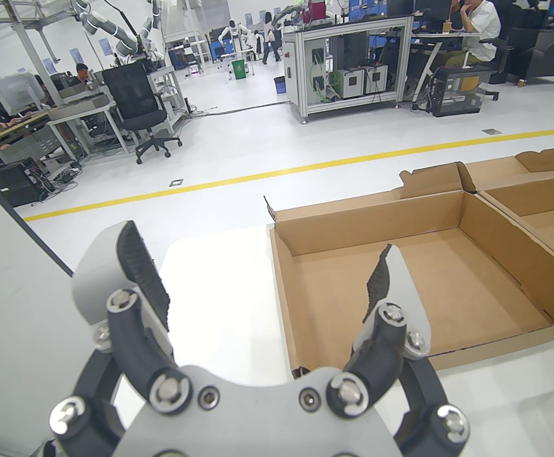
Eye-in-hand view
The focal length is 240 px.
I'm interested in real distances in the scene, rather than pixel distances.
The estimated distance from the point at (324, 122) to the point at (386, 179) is 1.43 m.
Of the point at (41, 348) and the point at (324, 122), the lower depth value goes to the point at (41, 348).
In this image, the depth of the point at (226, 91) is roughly 4.88 m.
